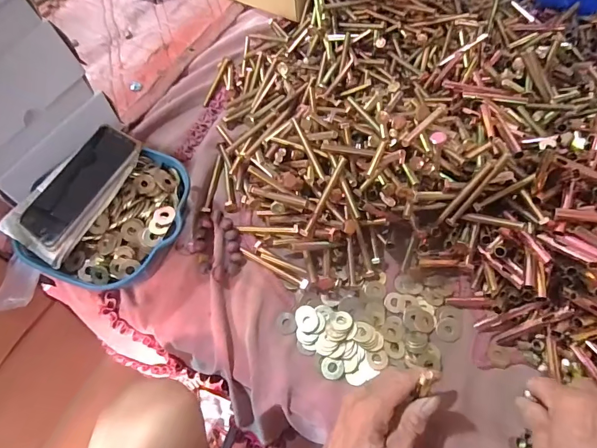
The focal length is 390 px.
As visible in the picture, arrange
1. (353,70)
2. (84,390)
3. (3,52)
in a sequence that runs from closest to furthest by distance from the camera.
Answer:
1. (3,52)
2. (353,70)
3. (84,390)

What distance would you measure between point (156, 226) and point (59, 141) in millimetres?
176

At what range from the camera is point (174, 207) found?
1.539 ft

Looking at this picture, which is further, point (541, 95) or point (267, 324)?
point (541, 95)

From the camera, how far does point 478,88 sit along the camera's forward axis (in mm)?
564

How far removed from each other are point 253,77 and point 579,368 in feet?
1.964

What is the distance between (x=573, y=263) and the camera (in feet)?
1.392

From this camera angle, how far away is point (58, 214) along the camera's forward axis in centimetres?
51.7

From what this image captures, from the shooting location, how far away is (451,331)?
449 mm

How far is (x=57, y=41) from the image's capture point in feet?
1.463

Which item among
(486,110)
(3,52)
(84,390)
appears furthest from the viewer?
(84,390)

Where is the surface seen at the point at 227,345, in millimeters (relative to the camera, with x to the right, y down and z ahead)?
(-82, 140, 453)

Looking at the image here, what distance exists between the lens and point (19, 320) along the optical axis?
0.540 m

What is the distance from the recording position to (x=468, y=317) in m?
0.457

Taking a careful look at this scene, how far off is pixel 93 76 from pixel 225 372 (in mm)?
547

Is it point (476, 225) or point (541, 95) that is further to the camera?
point (541, 95)

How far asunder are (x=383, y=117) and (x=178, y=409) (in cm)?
38.4

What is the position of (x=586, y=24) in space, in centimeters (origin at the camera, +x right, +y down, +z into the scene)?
(50.5, -35.1, 67.4)

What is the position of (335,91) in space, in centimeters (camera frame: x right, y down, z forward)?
(5.9, -21.4, 62.2)

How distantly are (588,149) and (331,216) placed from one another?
305mm

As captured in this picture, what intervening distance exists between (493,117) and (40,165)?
1.903 feet

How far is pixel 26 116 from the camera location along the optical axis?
1.471 feet

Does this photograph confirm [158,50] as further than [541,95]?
Yes
